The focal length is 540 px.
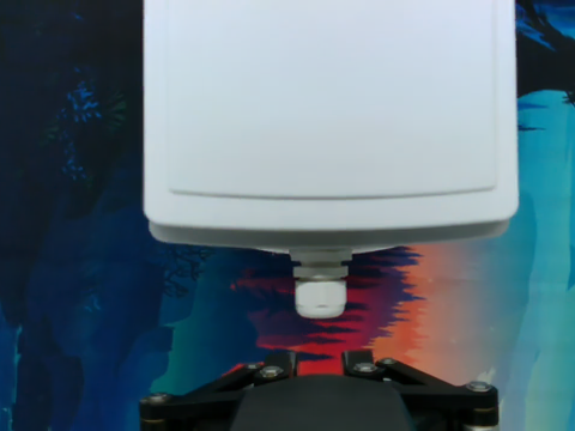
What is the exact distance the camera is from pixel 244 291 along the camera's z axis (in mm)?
443

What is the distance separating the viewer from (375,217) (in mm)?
242

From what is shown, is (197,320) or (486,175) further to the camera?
(197,320)

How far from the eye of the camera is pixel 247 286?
44.3 centimetres

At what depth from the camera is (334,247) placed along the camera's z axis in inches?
10.00

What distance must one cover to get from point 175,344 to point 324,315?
0.678ft

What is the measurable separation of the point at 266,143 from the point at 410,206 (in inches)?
2.77

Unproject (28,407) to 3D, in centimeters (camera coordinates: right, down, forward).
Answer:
(-20.6, 15.3, 44.3)

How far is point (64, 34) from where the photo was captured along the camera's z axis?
0.454m

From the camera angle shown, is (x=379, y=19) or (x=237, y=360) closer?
(x=379, y=19)

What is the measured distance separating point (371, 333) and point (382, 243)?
20.7 cm

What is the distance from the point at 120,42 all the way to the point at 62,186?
125 millimetres

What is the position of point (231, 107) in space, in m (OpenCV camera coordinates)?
(-0.024, -0.048, 0.242)

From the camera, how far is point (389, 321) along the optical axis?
1.441 feet

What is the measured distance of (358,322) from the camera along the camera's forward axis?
1.443 feet

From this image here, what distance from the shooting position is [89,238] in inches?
17.60

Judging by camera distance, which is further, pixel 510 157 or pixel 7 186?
pixel 7 186

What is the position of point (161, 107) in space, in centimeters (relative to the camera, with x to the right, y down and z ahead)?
(-5.6, -4.8, 24.5)

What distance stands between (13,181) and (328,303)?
0.307m

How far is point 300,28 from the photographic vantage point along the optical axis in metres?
0.241

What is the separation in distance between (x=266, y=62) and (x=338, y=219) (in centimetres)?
7.6
